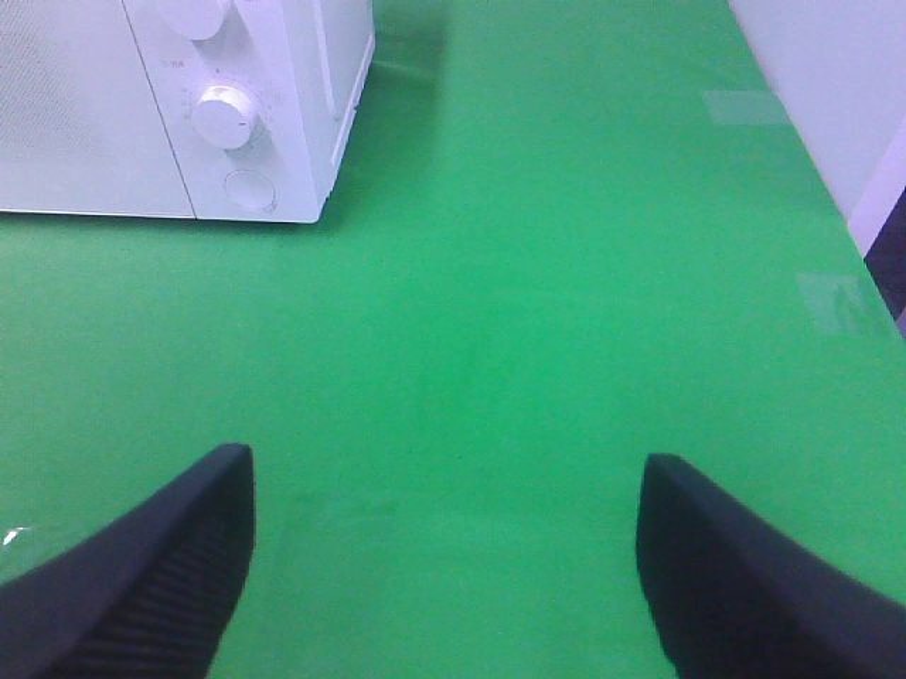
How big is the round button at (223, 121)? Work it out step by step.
Real span ≈ 3.8 cm
Opposite edges: (210, 141), (243, 92)
Apparent span = sqrt((243 - 210)^2 + (141 - 92)^2) = 59 px
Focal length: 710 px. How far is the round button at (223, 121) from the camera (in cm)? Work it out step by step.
Distance from the camera = focal length * real span / apparent span = 710 * 3.8 / 59 = 45.7 cm
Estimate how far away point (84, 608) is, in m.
0.069
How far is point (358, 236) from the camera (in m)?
0.536
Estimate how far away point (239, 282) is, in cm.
50.4
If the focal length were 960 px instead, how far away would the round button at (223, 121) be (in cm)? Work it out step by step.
Distance from the camera = focal length * real span / apparent span = 960 * 3.8 / 59 = 61.8 cm
